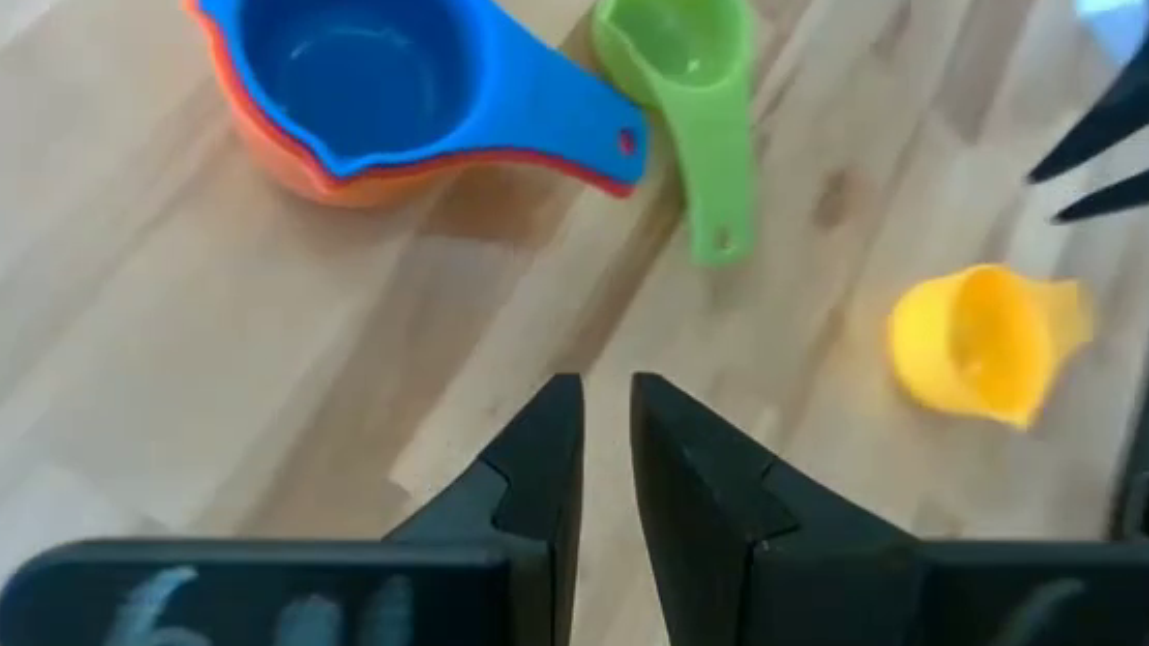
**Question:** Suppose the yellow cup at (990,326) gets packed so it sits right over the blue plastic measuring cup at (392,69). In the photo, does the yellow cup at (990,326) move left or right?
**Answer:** left

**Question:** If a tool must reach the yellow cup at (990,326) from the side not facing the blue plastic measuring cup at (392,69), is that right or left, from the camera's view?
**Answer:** right

